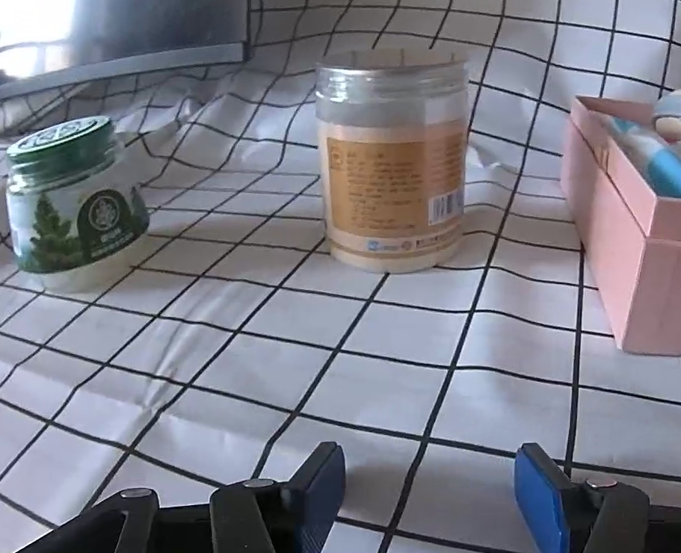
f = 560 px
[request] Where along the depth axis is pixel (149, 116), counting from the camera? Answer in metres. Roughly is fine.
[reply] ~0.52 m.
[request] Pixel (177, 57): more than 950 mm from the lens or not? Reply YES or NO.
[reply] NO.
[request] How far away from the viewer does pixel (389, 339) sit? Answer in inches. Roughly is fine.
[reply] ~9 in.
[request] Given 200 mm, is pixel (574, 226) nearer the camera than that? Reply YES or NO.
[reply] NO.
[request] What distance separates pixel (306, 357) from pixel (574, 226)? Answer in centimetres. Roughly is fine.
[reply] ~19 cm.
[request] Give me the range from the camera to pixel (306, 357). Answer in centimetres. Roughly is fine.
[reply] ~22 cm.
